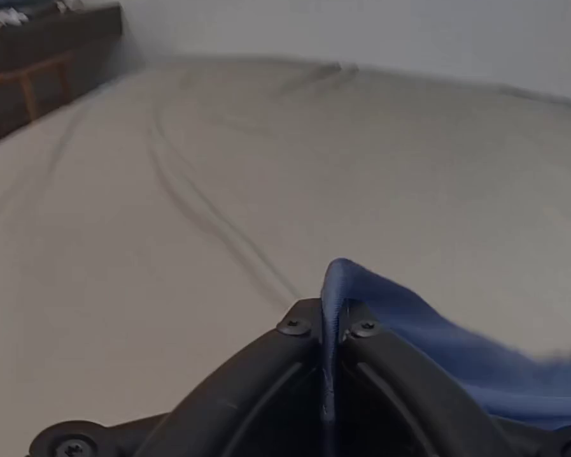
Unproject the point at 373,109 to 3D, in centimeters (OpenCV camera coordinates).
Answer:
(22.6, -30.2, 87.4)

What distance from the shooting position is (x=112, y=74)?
4.875 ft

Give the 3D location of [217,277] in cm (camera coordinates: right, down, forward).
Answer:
(-8.4, 6.2, 44.9)

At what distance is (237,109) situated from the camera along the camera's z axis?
0.872 meters

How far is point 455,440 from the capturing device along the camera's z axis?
0.054 metres

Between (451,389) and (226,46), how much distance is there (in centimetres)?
142.5

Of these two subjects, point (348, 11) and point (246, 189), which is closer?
point (246, 189)

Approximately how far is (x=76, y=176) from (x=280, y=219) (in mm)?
407

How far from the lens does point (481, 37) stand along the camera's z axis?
3.246 feet

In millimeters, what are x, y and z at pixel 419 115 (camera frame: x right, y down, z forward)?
(345, -284, 853)

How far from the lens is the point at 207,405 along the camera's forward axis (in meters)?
0.069

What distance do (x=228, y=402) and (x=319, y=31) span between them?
4.254ft

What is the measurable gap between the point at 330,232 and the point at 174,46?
1.214m

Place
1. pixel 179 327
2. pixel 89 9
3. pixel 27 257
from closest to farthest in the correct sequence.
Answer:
pixel 179 327 → pixel 27 257 → pixel 89 9

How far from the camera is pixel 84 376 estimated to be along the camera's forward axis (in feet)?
1.085

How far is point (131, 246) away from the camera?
48.5 centimetres

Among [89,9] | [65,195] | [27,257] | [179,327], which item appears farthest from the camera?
[89,9]

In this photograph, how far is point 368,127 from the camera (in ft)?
2.601

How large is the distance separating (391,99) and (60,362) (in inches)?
37.69

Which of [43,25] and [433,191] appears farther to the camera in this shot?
[43,25]

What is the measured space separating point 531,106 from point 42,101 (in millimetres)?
1827

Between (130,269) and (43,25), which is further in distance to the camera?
(43,25)

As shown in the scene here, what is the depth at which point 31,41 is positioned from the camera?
936mm
